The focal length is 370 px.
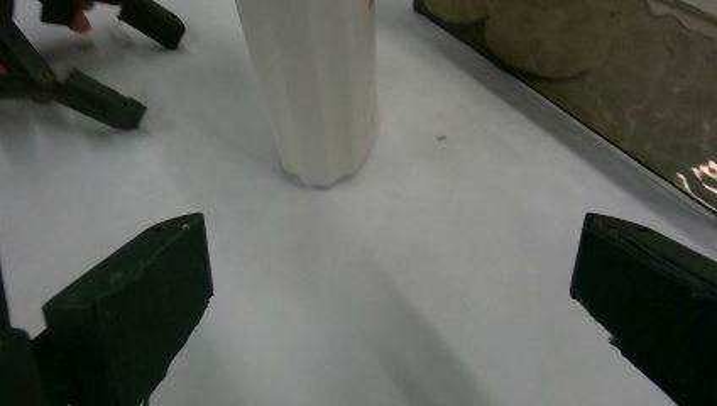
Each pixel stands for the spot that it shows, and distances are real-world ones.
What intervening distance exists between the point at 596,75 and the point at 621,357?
142 mm

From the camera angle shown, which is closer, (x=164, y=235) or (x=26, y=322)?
(x=164, y=235)

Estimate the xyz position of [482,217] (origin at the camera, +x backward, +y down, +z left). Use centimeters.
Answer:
(-18.8, 0.8, -6.4)

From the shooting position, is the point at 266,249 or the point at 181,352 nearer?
the point at 181,352

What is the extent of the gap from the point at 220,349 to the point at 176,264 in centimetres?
10.3

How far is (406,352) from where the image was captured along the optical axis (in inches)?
6.06

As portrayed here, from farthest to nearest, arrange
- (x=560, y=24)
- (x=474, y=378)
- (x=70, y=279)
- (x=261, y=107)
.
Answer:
1. (x=261, y=107)
2. (x=560, y=24)
3. (x=70, y=279)
4. (x=474, y=378)

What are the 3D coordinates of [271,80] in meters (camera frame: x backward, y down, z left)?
(-0.148, -0.049, 0.035)

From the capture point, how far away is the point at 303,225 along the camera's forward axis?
0.189 m

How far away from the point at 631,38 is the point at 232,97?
0.738ft

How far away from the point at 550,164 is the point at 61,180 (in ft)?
0.915

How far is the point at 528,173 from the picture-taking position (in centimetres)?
20.2

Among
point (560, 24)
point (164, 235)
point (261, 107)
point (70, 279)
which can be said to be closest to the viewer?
point (164, 235)

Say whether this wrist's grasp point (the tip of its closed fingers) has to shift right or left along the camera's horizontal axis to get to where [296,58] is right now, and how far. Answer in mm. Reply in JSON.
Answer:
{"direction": "left", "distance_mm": 32}

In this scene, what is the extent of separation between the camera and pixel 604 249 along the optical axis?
0.239 feet

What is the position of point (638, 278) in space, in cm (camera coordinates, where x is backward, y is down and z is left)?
(-6.6, 1.4, -5.1)

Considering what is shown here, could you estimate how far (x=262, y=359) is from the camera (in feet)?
0.507

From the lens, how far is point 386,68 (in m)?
0.254

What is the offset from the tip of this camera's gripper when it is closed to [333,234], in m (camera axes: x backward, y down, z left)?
(-0.073, 0.009, 0.021)

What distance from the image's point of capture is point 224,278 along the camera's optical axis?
6.88 inches

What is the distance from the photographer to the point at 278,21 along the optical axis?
0.127 metres

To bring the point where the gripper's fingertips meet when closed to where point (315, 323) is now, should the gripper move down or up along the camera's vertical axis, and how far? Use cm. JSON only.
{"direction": "down", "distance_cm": 4.7}

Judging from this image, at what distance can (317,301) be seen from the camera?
167mm

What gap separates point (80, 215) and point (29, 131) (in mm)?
87

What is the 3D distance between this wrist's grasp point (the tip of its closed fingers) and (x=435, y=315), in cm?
7.1

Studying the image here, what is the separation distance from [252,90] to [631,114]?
0.732ft

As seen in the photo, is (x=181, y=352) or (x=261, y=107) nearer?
(x=181, y=352)
